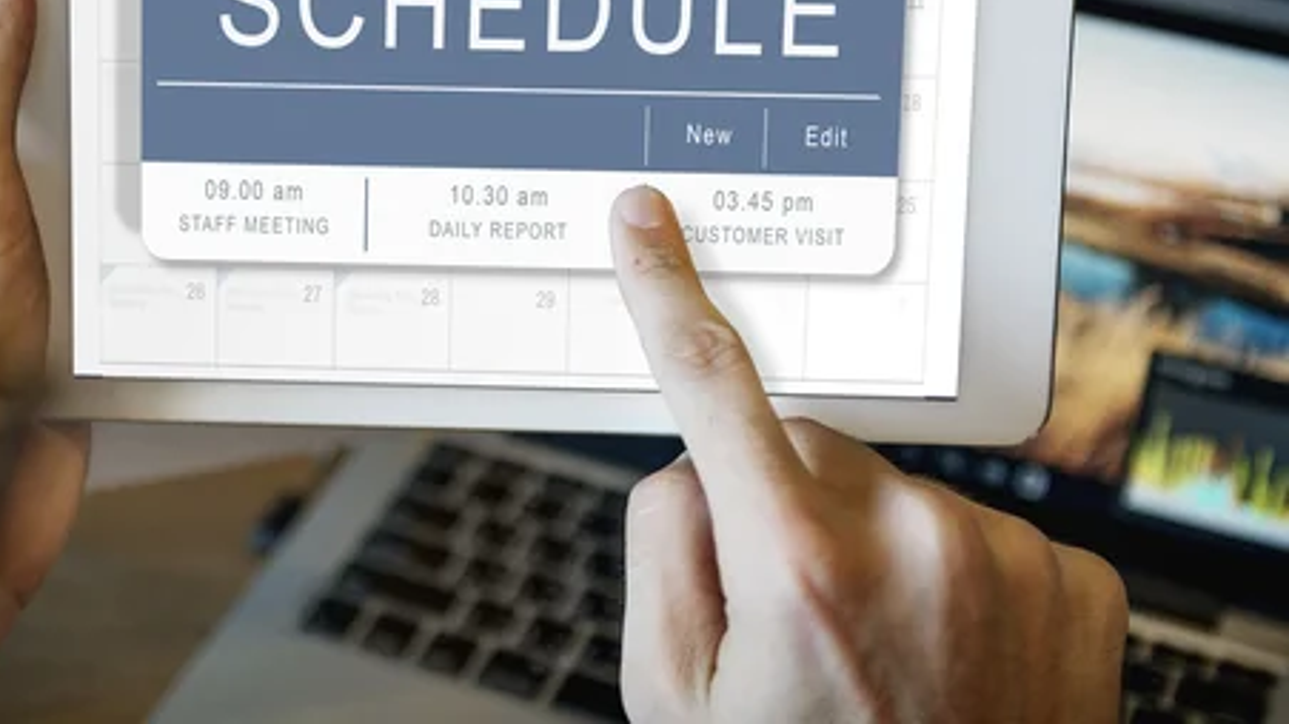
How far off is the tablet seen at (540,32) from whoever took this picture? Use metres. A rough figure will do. around 0.63 m
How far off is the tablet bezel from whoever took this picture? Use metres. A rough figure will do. around 0.63 m
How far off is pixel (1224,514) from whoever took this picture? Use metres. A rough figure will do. around 0.73 m
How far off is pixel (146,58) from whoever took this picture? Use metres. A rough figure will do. around 0.63 m
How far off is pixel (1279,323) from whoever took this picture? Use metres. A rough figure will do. around 0.71 m
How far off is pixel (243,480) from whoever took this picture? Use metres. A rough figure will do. around 0.83 m
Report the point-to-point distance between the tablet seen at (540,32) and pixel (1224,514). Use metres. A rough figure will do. around 0.24 m
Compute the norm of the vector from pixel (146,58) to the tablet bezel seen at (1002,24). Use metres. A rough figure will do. around 0.19 m
